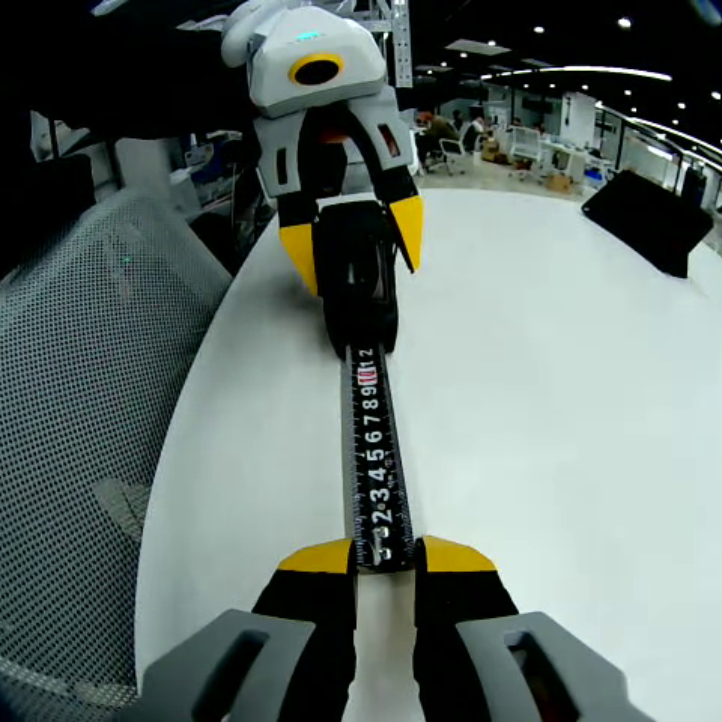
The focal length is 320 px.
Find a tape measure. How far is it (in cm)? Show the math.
Position in the image: (372, 450)
Edges: (344, 462), (399, 455)
Size in pixels = √((399 − 344)² + (462 − 455)²) = 55 px
Actual size ≈ 2.6 cm
Distance from the camera = focal length × actual size ÷ size in pixels = 320 × 2.6 ÷ 55 = 15.1 cm
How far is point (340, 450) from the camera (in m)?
0.161
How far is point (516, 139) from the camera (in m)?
3.004
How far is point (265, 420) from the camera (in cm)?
17.5
